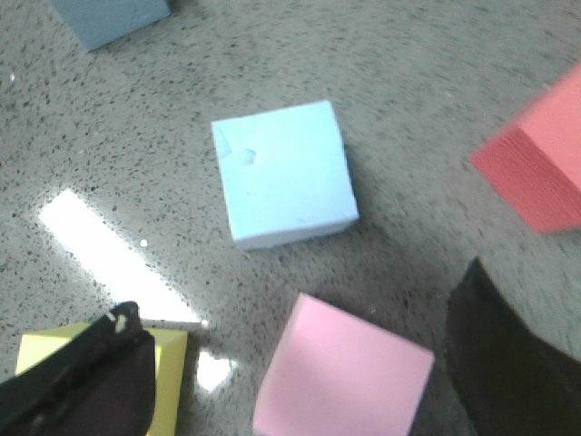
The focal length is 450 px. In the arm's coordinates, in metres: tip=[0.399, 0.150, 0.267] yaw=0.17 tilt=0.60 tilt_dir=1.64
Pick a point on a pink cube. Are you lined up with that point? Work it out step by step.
Pink cube: pixel (531, 161)
Spot straight below the gripper: (282, 324)
Error right in the picture ~ 0.129 m
Error up in the picture ~ 0.080 m
Picture right, in the arm's axes = (cos(yaw), sin(yaw)) = (cos(0.17), sin(0.17)) = (0.986, 0.169)
Picture up, in the arm's axes = (-sin(yaw), cos(yaw)) = (-0.169, 0.986)
Move = error right * picture right + error up * picture up = 0.129 * (0.986, 0.169) + 0.080 * (-0.169, 0.986) = (0.114, 0.101) m
New position = tip + move = (0.399, 0.150) + (0.114, 0.101) = (0.513, 0.251) m
Distance to move = sqrt(0.114**2 + 0.101**2) = 0.152 m
Lined up (within 0.02 m)? 0.152 >= 0.02, so no
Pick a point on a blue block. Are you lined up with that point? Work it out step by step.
Blue block: pixel (281, 158)
Spot straight below the gripper: (282, 324)
Error right in the picture ~ 0.000 m
Error up in the picture ~ 0.078 m
Picture right, in the arm's axes = (cos(yaw), sin(yaw)) = (cos(0.17), sin(0.17)) = (0.986, 0.169)
Picture up, in the arm's axes = (-sin(yaw), cos(yaw)) = (-0.169, 0.986)
Move = error right * picture right + error up * picture up = 0.000 * (0.986, 0.169) + 0.078 * (-0.169, 0.986) = (-0.013, 0.077) m
New position = tip + move = (0.399, 0.150) + (-0.013, 0.077) = (0.386, 0.227) m
Distance to move = sqrt((-0.013)**2 + 0.077**2) = 0.078 m
Lined up (within 0.02 m)? 0.078 >= 0.02, so no
